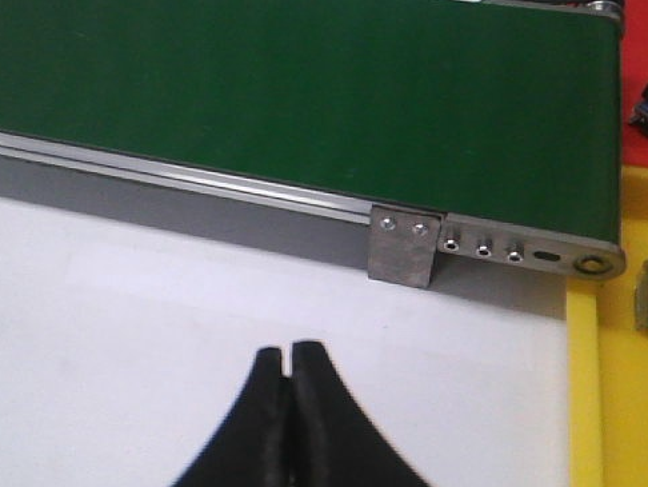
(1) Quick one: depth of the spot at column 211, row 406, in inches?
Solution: 13.1 in.
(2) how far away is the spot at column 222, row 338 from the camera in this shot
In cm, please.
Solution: 35.2 cm.
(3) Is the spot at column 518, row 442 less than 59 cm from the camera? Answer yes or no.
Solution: Yes.
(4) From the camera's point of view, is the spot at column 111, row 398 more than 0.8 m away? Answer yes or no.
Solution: No.
